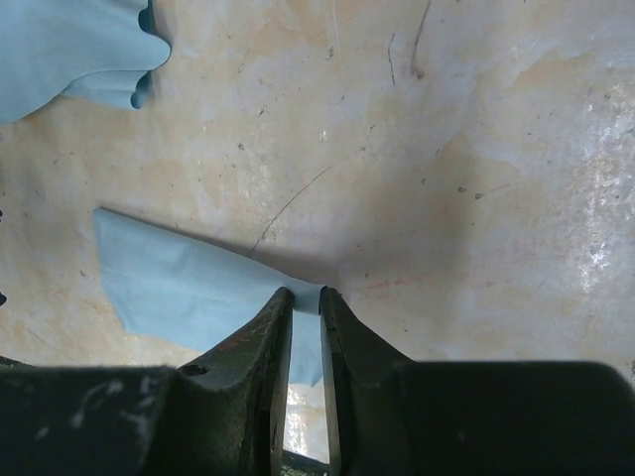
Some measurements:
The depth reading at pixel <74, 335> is twenty-five centimetres.
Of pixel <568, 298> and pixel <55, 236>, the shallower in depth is pixel <568, 298>.
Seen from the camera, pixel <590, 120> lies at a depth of eleven centimetres.
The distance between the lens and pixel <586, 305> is twelve centimetres.
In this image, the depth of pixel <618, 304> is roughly twelve centimetres.
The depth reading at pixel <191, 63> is fifteen centimetres.
